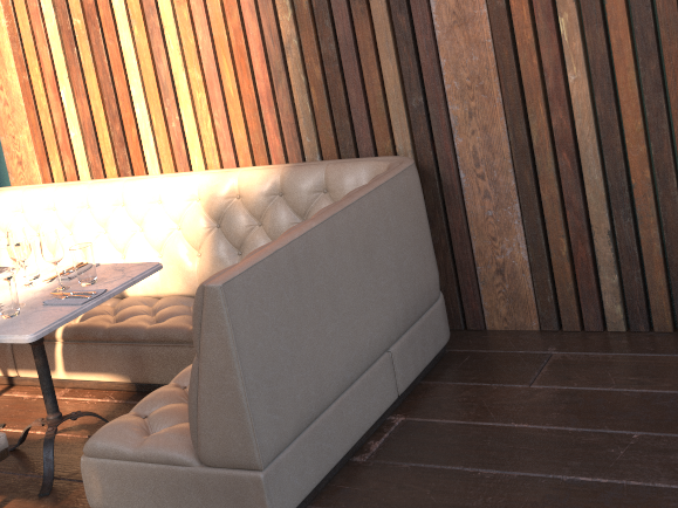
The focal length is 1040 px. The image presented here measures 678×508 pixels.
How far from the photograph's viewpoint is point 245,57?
4.88m

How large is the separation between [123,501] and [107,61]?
2516 mm

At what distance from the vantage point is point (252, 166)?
496 cm

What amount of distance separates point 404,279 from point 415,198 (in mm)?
359

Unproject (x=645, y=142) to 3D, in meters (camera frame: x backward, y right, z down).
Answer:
(-4.16, 1.23, -0.45)

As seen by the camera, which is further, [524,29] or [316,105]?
[316,105]

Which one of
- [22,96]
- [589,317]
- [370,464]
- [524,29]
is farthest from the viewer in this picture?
[22,96]

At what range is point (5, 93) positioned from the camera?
5700mm

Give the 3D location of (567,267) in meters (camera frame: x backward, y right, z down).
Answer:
(-4.49, 0.97, 0.05)

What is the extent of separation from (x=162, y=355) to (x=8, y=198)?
1.62 m

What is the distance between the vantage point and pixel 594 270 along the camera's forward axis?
4.45 m

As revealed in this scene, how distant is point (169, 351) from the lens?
462 centimetres

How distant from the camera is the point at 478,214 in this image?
4.61 meters

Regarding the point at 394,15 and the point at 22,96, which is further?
the point at 22,96

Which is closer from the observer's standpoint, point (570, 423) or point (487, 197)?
point (570, 423)

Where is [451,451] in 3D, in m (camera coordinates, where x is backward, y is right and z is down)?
(-3.75, 0.39, 0.68)

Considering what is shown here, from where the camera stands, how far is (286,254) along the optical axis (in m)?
3.46

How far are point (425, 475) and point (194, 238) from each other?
1892mm

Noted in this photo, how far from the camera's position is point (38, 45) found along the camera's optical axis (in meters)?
5.46

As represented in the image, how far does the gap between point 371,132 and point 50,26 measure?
6.31 feet

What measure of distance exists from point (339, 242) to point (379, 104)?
1.10 m

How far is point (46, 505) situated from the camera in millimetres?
3915

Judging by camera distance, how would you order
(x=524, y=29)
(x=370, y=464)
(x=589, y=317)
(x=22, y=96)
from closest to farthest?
1. (x=370, y=464)
2. (x=524, y=29)
3. (x=589, y=317)
4. (x=22, y=96)
